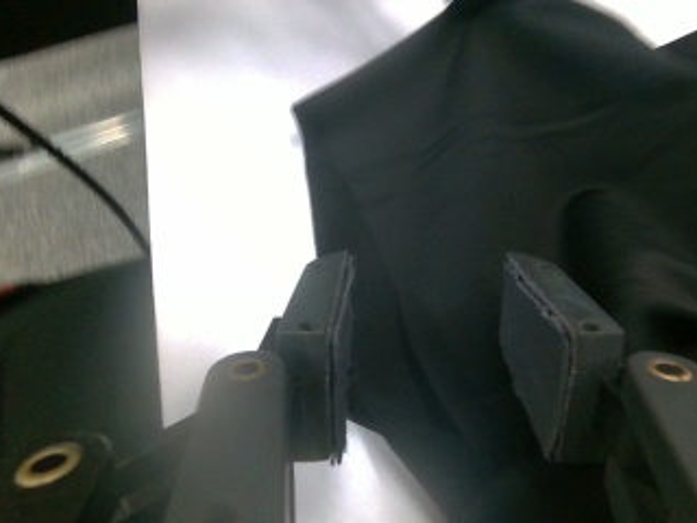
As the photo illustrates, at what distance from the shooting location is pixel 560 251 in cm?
12.2

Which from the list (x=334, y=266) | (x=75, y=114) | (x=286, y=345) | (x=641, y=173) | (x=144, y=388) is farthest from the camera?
(x=75, y=114)

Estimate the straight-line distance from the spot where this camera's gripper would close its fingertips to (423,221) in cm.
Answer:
3.1

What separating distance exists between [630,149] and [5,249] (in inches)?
51.94

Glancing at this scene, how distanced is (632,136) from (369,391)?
12.1cm

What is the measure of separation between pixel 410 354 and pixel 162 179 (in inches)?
4.36

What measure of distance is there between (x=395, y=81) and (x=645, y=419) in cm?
14.7

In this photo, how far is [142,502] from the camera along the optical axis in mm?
61

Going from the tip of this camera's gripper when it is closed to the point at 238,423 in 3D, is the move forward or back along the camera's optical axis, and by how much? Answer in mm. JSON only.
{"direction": "back", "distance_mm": 52}

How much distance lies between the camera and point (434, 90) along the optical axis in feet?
0.556

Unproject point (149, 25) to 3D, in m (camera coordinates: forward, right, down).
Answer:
(0.212, -0.086, -0.103)

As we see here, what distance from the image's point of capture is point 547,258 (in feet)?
0.399

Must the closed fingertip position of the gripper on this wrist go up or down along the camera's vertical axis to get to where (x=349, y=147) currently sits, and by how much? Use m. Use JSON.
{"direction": "up", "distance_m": 0.046}

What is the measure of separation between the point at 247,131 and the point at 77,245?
1095mm

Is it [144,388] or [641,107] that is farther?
[144,388]

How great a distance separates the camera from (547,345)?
0.244 feet

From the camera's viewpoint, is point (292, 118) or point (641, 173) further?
point (292, 118)

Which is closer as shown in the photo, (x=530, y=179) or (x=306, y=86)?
(x=530, y=179)

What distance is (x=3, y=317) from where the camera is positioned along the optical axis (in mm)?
285

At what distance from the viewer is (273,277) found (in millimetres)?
140

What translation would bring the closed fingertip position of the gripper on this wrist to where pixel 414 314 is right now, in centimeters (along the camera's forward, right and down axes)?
(0.3, -0.1, 0.7)

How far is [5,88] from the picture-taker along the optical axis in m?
1.419

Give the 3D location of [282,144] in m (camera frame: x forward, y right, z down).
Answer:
(0.171, -0.023, -0.042)

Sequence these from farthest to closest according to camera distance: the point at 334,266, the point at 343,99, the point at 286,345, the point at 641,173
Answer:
the point at 343,99 > the point at 641,173 > the point at 334,266 > the point at 286,345

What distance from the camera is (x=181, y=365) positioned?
13.2 cm

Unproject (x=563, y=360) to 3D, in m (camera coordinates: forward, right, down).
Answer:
(0.069, 0.032, 0.015)

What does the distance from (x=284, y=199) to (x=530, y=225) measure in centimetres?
7.8
